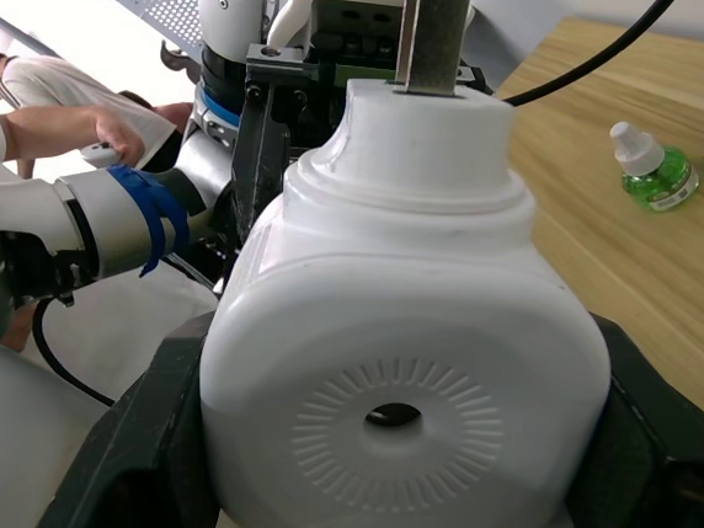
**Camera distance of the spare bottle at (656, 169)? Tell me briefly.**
Estimated at 35.7 centimeters.

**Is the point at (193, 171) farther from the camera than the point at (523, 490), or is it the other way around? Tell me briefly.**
The point at (193, 171) is further away.

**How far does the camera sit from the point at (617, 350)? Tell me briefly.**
Depth: 7.6 centimeters.

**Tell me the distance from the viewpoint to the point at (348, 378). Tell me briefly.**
Somewhere near 6.4 centimeters.

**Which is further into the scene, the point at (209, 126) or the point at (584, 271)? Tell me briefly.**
The farther one is the point at (584, 271).

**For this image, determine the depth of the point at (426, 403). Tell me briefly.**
Estimated at 6.7 centimeters.

